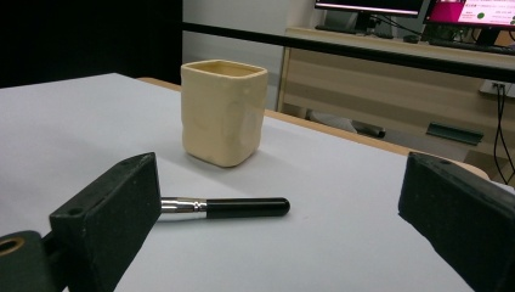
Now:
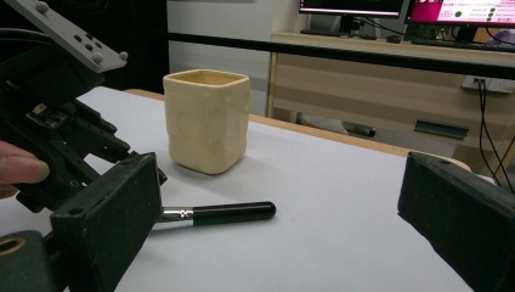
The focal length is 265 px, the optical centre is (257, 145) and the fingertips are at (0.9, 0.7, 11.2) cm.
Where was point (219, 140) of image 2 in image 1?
[234, 133]
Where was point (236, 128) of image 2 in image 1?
[252, 121]
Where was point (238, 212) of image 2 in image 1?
[252, 207]
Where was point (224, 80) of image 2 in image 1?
[242, 72]
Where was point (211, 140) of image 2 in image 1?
[226, 132]
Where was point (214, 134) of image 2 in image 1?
[229, 126]
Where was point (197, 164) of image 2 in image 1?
[210, 156]
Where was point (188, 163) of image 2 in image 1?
[201, 155]
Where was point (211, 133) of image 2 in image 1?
[227, 125]
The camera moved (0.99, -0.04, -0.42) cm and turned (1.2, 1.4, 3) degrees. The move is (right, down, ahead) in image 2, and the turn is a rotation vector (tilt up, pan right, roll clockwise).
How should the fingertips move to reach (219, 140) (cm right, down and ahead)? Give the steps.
Same point in image 1: (234, 133)
Lens distortion: small
With the camera's turn undone = (234, 133) rotated by (-1.2, -1.4, -3) degrees = (227, 140)
Disparity in x = 227 − 219 = 8 px, too small to triangulate
Estimated depth ≈ 29.4 cm
Right of the camera = (x − centre x) × depth ÷ focal length = (219 − 257) × 29.4 ÷ 265 = -4.2 cm
Down from the camera = (y − centre y) × depth ÷ focal length = (140 − 145) × 29.4 ÷ 265 = -0.6 cm
Offset = (right, down, depth) − fingertips = (-4.2, -0.6, 29.4) − (0.9, 0.7, 11.2) = (-5.1, -1.3, 18.2) cm
Would closing now pinch that exact spot? no
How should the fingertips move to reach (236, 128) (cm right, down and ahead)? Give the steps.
Same point in image 1: (252, 121)
Lens distortion: small
With the camera's turn undone = (252, 121) rotated by (-1.2, -1.4, -3) degrees = (244, 127)
Disparity in x = 244 − 236 = 8 px, too small to triangulate
Estimated depth ≈ 31.5 cm
Right of the camera = (x − centre x) × depth ÷ focal length = (236 − 257) × 31.5 ÷ 265 = -2.5 cm
Down from the camera = (y − centre y) × depth ÷ focal length = (128 − 145) × 31.5 ÷ 265 = -2.0 cm
Offset = (right, down, depth) − fingertips = (-2.5, -2.0, 31.5) − (0.9, 0.7, 11.2) = (-3.4, -2.7, 20.3) cm
Would closing now pinch that exact spot? no
